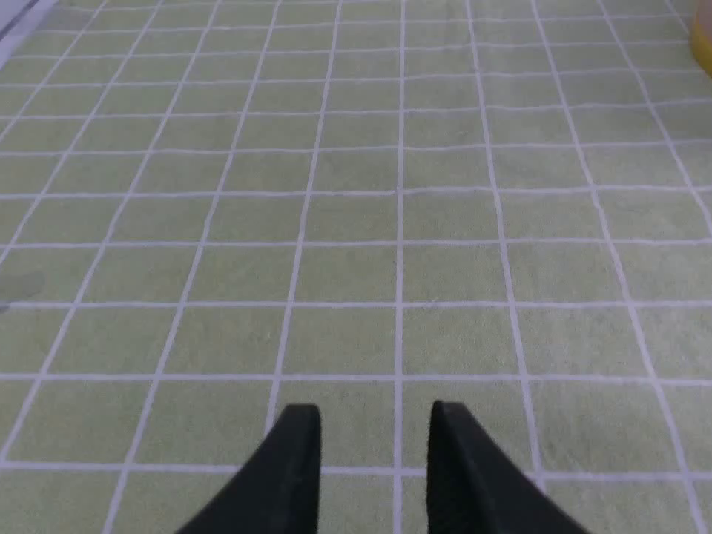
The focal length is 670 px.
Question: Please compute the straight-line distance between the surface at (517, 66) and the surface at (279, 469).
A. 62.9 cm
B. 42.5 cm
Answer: B. 42.5 cm

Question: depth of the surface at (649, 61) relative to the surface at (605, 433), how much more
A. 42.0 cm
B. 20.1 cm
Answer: B. 20.1 cm

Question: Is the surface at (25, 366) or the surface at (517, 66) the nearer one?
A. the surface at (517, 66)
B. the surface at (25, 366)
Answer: B. the surface at (25, 366)

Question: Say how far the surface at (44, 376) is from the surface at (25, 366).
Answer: 1.2 cm

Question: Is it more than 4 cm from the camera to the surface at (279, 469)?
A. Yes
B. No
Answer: A. Yes

